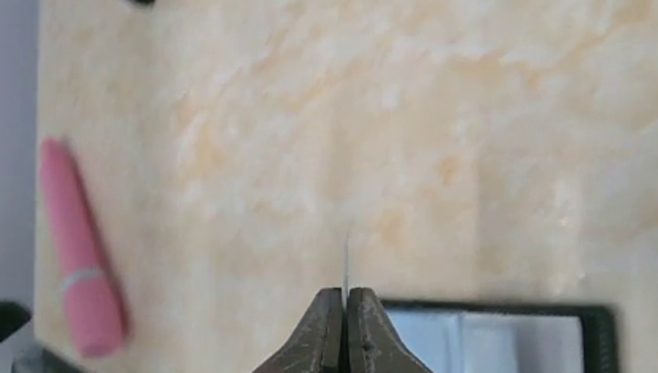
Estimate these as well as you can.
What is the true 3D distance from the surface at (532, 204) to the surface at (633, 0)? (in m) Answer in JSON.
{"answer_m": 0.092}
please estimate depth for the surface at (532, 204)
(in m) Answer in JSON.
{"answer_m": 0.293}
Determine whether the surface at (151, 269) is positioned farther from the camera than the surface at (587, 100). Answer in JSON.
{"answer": true}
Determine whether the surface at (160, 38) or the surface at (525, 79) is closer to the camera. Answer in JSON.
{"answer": "surface at (525, 79)"}
